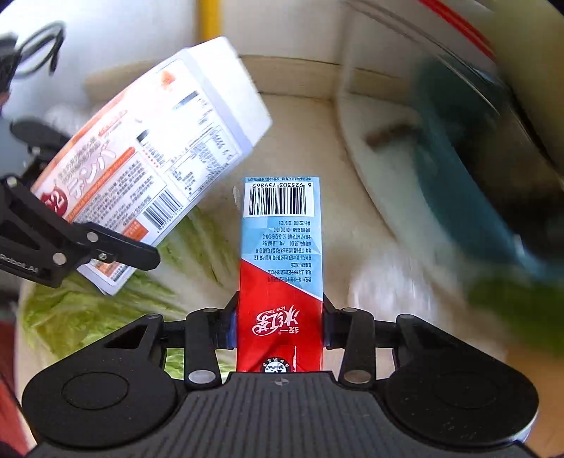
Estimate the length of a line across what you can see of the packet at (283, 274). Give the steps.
Physical size ≈ 3.2 cm
Opposite edges: (240, 274), (322, 274)
Size in pixels = 322 − 240 = 82 px
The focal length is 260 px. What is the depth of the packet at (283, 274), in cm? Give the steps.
Depth = focal length × physical size ÷ size in pixels = 260 × 3.2 ÷ 82 = 10.1 cm
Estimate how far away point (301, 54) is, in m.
0.21
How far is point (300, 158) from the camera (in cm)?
22.9
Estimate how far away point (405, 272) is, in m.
0.20
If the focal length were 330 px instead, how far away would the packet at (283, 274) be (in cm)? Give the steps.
Depth = focal length × physical size ÷ size in pixels = 330 × 3.2 ÷ 82 = 12.9 cm
